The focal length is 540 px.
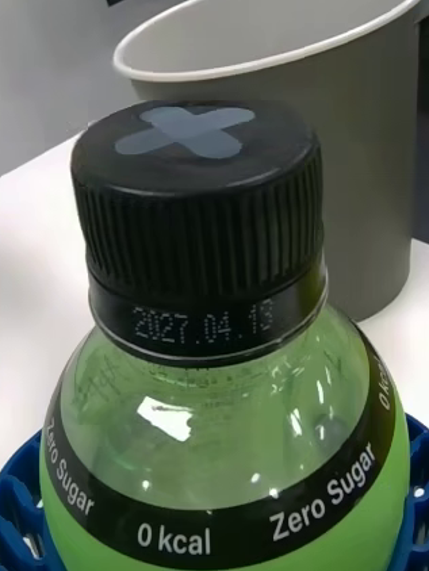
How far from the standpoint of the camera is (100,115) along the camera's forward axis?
1.773 meters

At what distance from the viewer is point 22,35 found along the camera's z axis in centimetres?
150.3

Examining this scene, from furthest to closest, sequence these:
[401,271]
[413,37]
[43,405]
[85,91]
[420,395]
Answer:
[85,91], [43,405], [401,271], [420,395], [413,37]

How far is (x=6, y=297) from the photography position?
58.8cm

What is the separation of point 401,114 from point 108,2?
124.2 cm

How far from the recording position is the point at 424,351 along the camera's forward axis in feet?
1.253

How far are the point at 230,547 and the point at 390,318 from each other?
355 millimetres

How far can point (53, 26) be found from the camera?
1.545 meters

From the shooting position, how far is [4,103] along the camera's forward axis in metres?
1.559

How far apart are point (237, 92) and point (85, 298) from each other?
12.88 inches

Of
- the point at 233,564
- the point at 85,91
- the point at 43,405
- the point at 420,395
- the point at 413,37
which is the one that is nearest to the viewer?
the point at 233,564

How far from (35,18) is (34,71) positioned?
151 millimetres

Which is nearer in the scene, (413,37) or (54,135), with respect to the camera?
(413,37)

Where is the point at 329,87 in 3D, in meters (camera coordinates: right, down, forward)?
(0.061, -0.105, 0.271)

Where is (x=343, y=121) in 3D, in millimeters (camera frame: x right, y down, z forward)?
(72, -92, 289)

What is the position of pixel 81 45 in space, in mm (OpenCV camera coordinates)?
(-419, -758, 1623)

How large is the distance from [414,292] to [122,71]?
0.914 ft

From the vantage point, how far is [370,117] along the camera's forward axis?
29.4 centimetres

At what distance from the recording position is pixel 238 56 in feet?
1.426

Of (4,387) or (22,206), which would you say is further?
(22,206)

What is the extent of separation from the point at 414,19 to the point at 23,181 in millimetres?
655

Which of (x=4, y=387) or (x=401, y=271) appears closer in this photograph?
(x=401, y=271)

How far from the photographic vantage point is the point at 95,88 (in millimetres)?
1719
